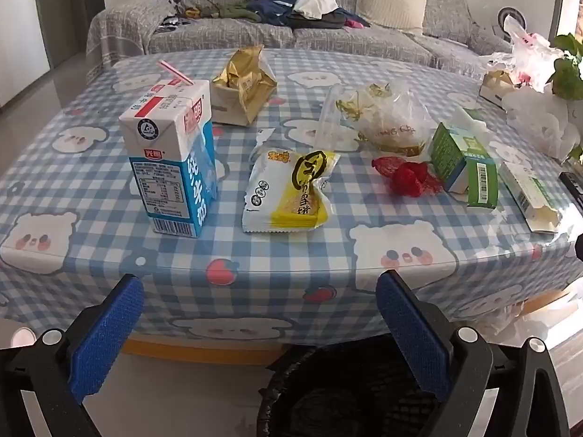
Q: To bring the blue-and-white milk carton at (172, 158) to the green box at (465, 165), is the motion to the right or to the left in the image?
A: Right
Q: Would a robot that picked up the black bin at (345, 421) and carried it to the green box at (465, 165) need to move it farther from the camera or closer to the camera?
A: Closer
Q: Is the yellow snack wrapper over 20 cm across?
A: No
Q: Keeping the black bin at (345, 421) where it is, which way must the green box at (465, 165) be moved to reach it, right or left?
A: Left
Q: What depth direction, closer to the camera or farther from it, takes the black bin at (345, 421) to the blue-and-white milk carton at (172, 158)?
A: Closer
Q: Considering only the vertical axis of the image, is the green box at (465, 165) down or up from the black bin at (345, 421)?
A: Up
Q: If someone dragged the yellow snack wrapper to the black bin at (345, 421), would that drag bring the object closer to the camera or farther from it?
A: Farther
